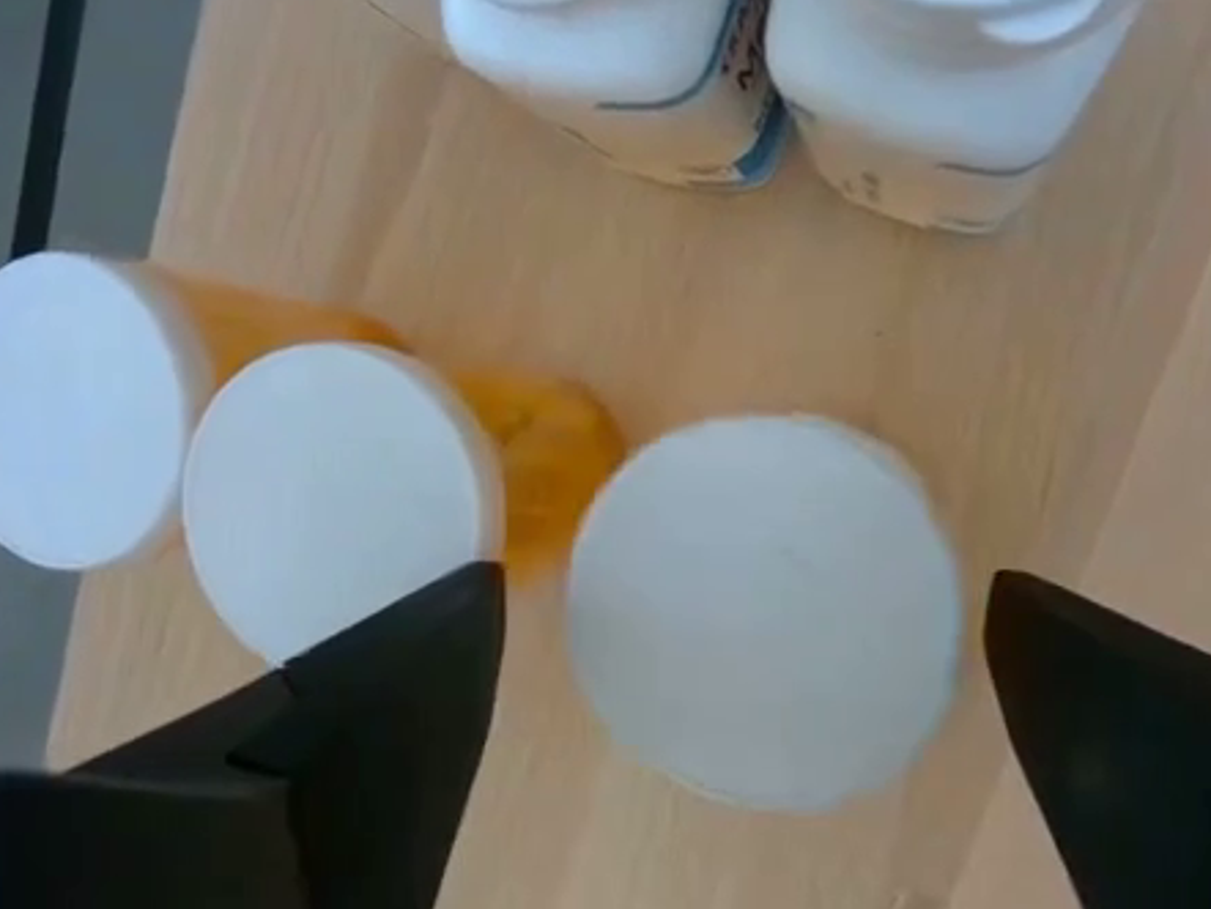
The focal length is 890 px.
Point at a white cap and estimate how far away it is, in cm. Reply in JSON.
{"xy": [765, 614], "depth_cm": 9.8}
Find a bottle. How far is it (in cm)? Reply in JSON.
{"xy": [615, 39], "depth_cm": 10.2}
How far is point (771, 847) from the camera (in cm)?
16.9
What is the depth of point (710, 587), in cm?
9.9
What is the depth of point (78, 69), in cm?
132.7
